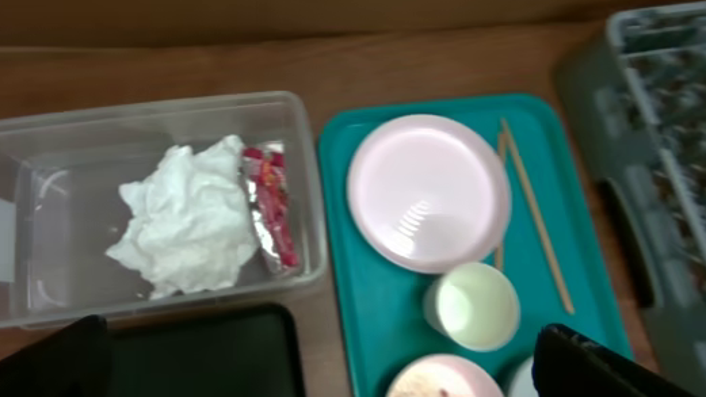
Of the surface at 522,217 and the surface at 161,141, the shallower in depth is the surface at 161,141.
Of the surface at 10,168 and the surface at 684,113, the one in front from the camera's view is the surface at 10,168.
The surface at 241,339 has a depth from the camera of 45.5 cm.
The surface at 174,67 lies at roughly 52.0 cm from the camera.
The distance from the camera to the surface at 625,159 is 51.1 cm.
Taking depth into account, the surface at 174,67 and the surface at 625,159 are 53.8 cm apart.
